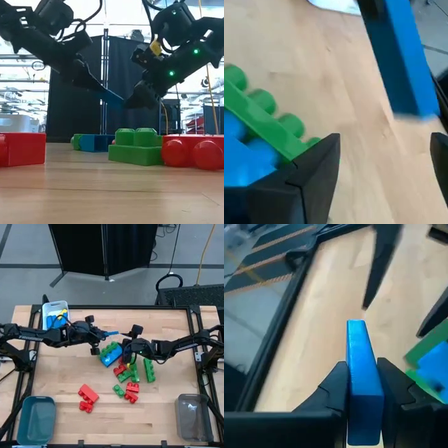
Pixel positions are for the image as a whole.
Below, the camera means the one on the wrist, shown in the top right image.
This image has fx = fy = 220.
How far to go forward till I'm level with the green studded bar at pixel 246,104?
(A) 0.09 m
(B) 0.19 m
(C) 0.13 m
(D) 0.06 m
(D) 0.06 m

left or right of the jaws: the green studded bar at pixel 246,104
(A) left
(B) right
(A) left

